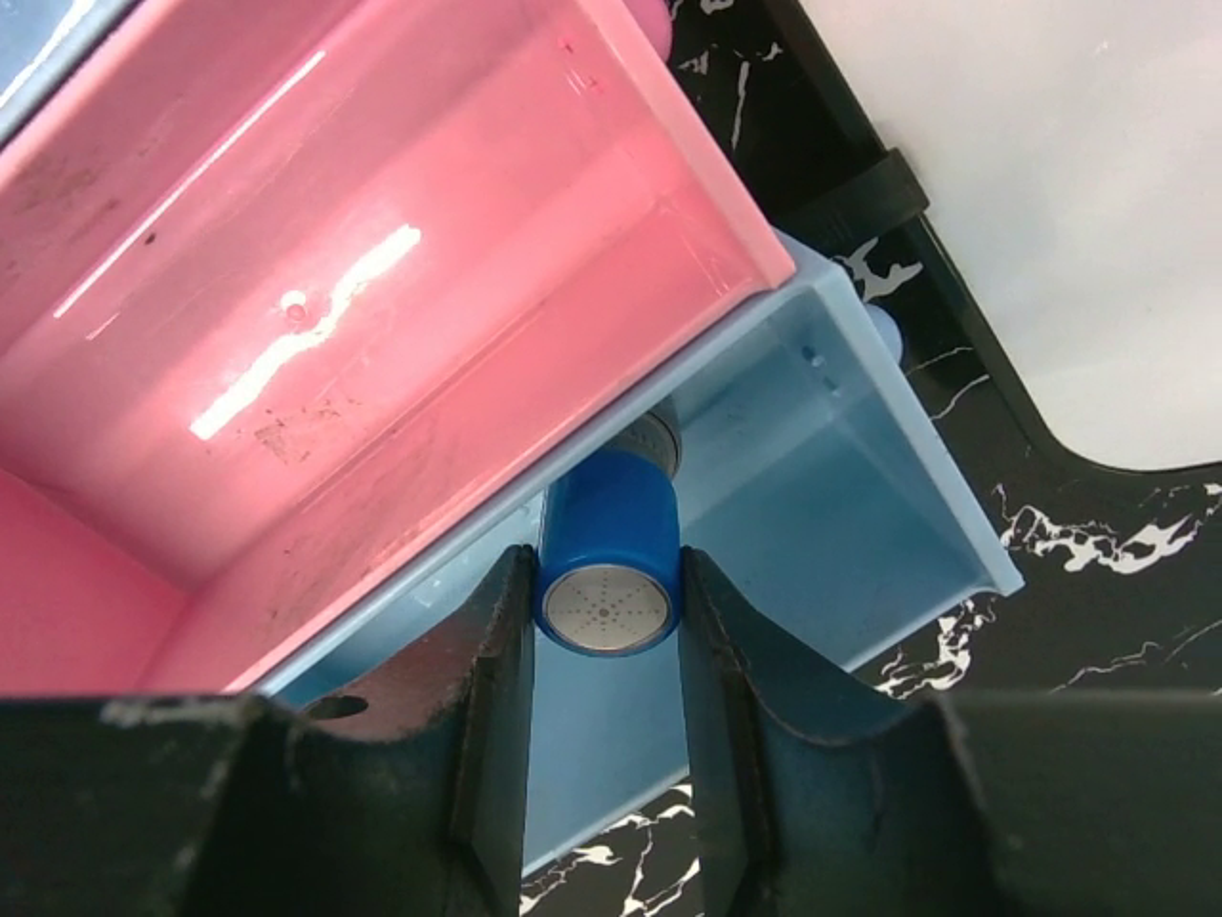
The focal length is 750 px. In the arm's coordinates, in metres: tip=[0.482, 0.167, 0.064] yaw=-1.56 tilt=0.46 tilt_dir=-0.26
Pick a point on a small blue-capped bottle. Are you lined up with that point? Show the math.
Small blue-capped bottle: pixel (608, 556)
Spot straight below the gripper: (609, 564)
Gap right in the image ~ -0.004 m
Gap up in the image ~ 0.017 m
Image right, in the arm's axes = (cos(yaw), sin(yaw)) = (cos(-1.56), sin(-1.56)) = (0.011, -1.000)
Image up, in the arm's axes = (-sin(yaw), cos(yaw)) = (1.000, 0.011)
Move = gap right * image right + gap up * image up = -0.004 * (0.011, -1.000) + 0.017 * (1.000, 0.011) = (0.017, 0.004) m
Goal = tip + move = (0.482, 0.167) + (0.017, 0.004) = (0.499, 0.171) m
Distance to move = sqrt(0.017**2 + 0.004**2) = 0.017 m
Lined up (within 0.02 m)? 0.017 < 0.02, so yes
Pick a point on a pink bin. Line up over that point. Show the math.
Pink bin: pixel (363, 323)
Spot straight below the gripper: (609, 564)
Gap right in the image ~ -0.051 m
Gap up in the image ~ 0.039 m
Image right, in the arm's axes = (cos(yaw), sin(yaw)) = (cos(-1.56), sin(-1.56)) = (0.011, -1.000)
Image up, in the arm's axes = (-sin(yaw), cos(yaw)) = (1.000, 0.011)
Move = gap right * image right + gap up * image up = -0.051 * (0.011, -1.000) + 0.039 * (1.000, 0.011) = (0.038, 0.051) m
Goal = tip + move = (0.482, 0.167) + (0.038, 0.051) = (0.520, 0.218) m
Distance to move = sqrt(0.038**2 + 0.051**2) = 0.064 m
Lined up to begin with (within 0.02 m)? 0.064 >= 0.02, so no
